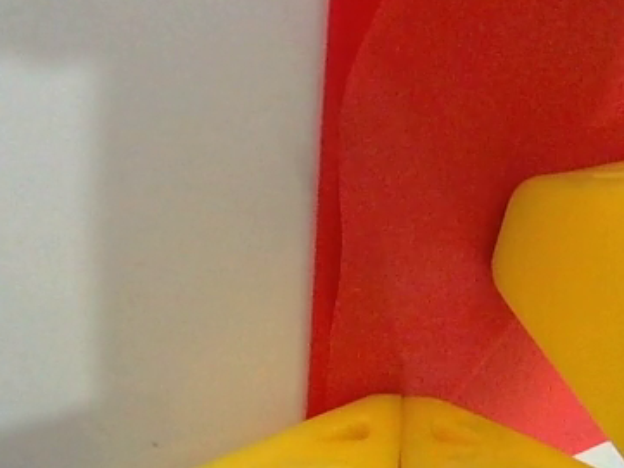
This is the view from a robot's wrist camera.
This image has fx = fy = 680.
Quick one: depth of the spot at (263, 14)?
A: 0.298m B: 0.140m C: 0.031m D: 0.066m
D: 0.066m
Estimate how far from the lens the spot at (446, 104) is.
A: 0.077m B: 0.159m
A: 0.077m
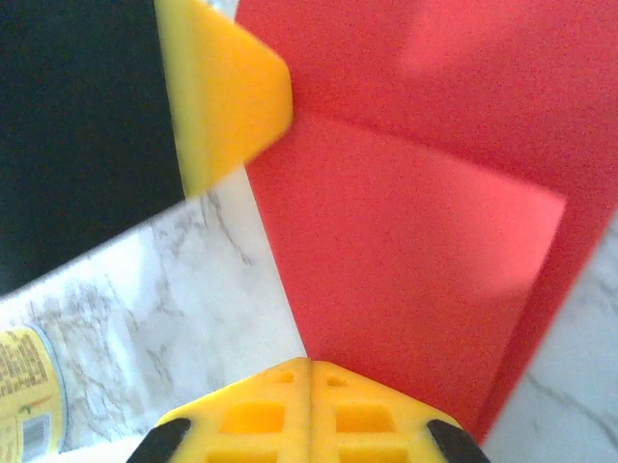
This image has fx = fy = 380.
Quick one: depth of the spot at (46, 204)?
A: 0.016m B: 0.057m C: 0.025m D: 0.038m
B: 0.057m
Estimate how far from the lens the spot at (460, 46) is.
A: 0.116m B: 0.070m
B: 0.070m
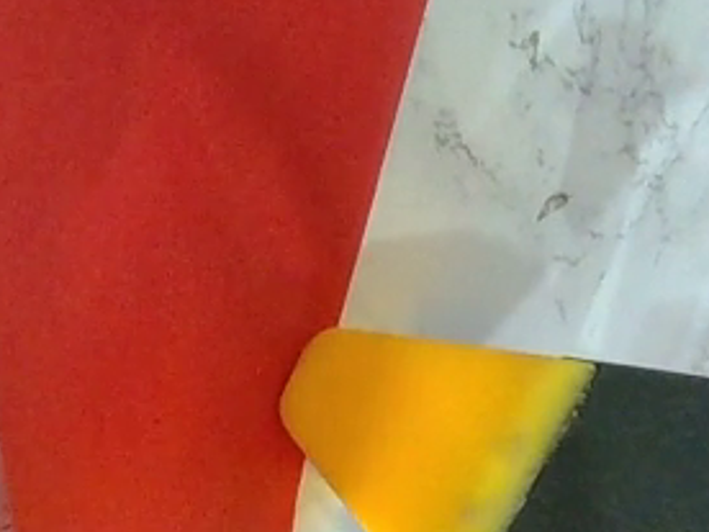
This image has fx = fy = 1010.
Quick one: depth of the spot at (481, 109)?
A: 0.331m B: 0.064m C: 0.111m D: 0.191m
D: 0.191m
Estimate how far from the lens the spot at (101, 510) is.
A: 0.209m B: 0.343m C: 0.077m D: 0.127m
D: 0.127m
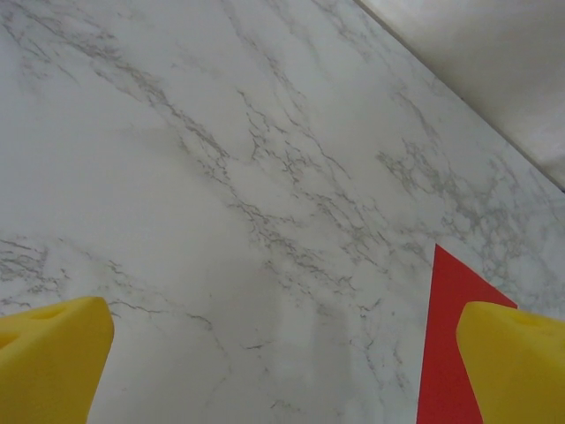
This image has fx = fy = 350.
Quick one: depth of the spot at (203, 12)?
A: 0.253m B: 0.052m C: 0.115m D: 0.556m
A: 0.253m
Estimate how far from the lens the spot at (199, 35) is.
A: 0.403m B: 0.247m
B: 0.247m
